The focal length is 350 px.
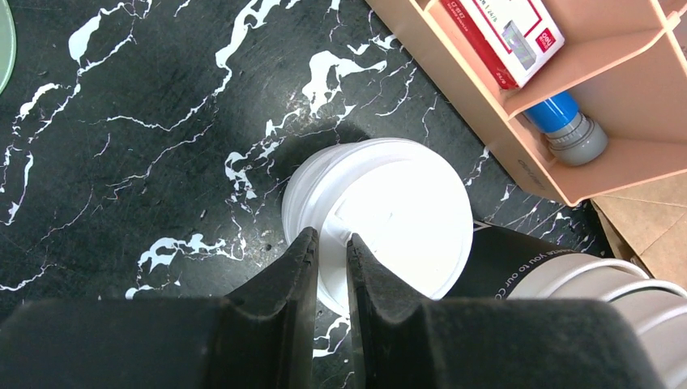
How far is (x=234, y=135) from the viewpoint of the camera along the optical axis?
8.30 inches

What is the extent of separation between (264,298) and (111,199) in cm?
17.1

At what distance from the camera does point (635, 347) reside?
32 millimetres

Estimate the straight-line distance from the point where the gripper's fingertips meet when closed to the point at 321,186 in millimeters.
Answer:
23

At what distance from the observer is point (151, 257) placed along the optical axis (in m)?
0.217

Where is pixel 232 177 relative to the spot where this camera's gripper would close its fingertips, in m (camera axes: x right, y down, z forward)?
(-0.063, -0.031, 0.067)

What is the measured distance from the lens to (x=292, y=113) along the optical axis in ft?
0.708

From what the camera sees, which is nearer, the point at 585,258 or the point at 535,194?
the point at 585,258

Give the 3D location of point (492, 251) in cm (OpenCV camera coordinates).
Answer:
(9.0, 3.1, 20.2)

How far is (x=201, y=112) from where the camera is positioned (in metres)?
0.204

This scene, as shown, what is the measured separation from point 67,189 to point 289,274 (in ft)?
0.573

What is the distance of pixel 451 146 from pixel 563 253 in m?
0.102

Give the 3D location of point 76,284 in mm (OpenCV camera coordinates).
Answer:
(-158, 53, 210)

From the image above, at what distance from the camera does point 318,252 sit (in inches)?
5.73

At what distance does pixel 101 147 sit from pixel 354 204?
15.2 centimetres

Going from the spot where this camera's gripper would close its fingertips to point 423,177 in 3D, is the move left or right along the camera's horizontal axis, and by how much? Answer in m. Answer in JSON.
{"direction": "right", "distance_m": 0.040}

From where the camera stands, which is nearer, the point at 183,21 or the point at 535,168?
the point at 183,21

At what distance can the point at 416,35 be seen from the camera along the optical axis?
200 mm

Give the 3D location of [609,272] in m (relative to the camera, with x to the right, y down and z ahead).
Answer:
(0.119, 0.033, 0.152)

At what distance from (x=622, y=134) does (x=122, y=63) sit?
310 mm

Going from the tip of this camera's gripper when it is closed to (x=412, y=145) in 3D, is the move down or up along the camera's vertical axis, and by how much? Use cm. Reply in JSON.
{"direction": "up", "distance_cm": 4.1}

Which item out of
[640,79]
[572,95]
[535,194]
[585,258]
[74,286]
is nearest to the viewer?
[585,258]

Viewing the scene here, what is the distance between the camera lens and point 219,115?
20.6 centimetres

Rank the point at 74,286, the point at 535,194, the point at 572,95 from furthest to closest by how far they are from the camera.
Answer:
the point at 535,194 > the point at 572,95 > the point at 74,286

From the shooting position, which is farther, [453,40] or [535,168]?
[535,168]

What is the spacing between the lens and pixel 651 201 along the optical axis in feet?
0.850
